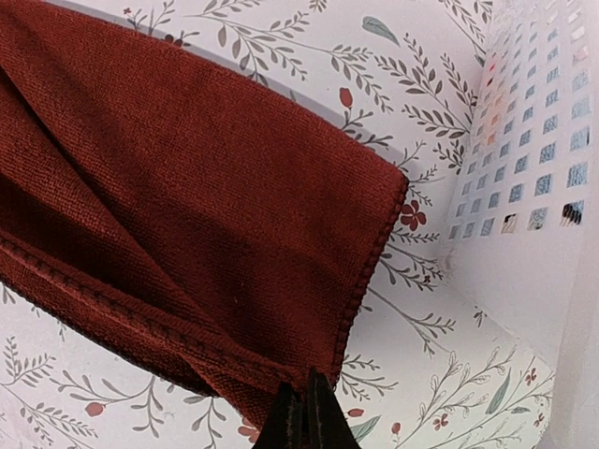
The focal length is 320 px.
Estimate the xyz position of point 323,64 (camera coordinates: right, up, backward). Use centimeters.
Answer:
(1.0, 7.3, -13.5)

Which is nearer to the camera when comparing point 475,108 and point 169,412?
point 169,412

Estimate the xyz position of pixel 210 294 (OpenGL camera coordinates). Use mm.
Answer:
(-35, -28, -118)

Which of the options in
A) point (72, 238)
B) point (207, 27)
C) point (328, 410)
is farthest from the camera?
point (207, 27)

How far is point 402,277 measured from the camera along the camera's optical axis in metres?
0.145

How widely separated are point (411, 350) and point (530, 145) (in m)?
0.111

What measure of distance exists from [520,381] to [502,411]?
25mm

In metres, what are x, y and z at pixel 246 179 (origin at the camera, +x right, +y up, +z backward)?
(-0.021, 0.017, -0.122)

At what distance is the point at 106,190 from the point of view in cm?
10.6

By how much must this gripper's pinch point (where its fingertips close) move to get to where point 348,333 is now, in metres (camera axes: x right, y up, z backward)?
(0.019, 0.006, -0.034)

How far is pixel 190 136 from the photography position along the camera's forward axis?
0.382 feet

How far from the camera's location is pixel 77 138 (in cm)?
10.1

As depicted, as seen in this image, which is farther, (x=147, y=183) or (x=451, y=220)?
(x=451, y=220)

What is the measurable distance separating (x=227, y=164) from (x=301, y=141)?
31 mm

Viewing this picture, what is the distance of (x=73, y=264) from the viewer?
0.332ft

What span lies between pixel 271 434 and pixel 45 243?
0.110m

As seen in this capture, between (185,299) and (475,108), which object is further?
(475,108)

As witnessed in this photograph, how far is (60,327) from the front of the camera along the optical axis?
108 millimetres

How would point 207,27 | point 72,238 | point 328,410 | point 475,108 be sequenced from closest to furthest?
point 328,410 < point 72,238 < point 207,27 < point 475,108

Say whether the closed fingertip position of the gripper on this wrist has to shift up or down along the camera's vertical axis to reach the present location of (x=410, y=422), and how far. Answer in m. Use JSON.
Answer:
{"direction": "down", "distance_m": 0.060}

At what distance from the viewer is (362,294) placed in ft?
0.425

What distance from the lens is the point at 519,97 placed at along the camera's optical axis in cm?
9.9

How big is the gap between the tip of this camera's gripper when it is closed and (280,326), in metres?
0.032

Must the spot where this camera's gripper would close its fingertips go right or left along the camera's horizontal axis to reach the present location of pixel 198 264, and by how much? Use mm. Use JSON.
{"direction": "left", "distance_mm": 41}

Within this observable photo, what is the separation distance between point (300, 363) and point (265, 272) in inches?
1.57

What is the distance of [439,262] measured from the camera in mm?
142
